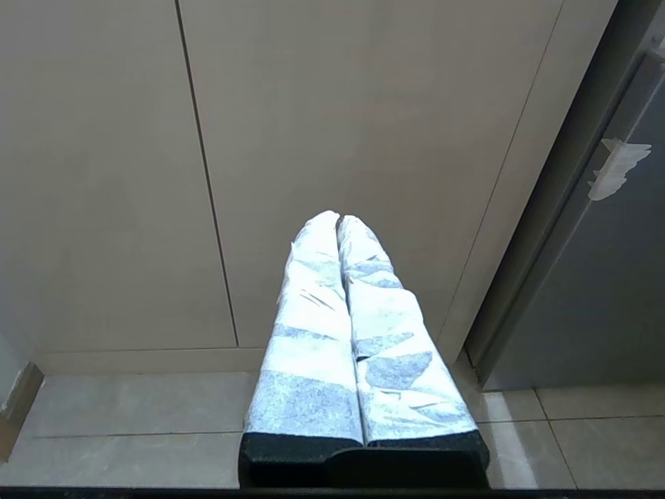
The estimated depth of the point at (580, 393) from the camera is 113 cm.
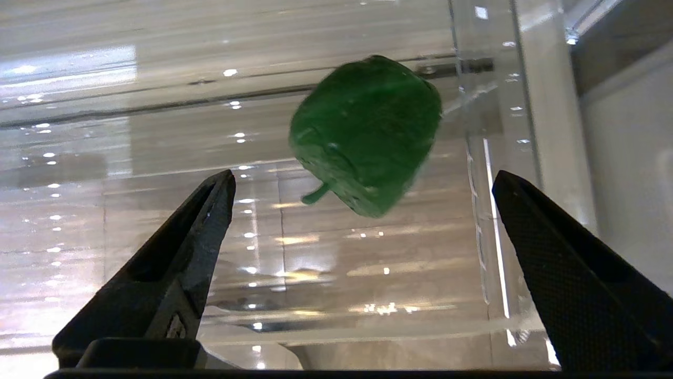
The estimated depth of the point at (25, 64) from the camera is 27 cm.
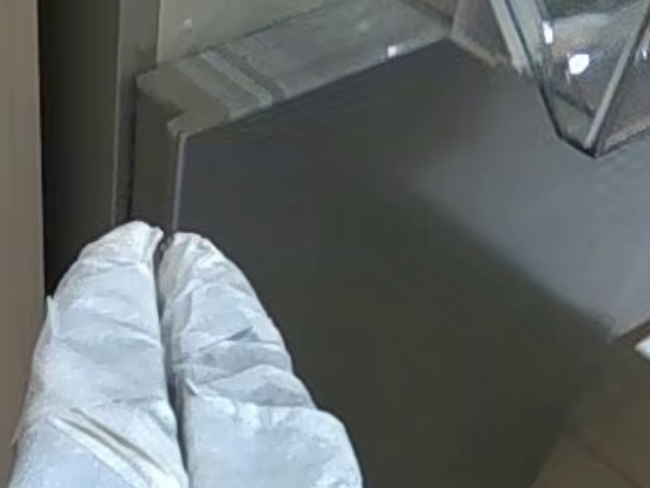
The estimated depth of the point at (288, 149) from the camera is 62 cm.
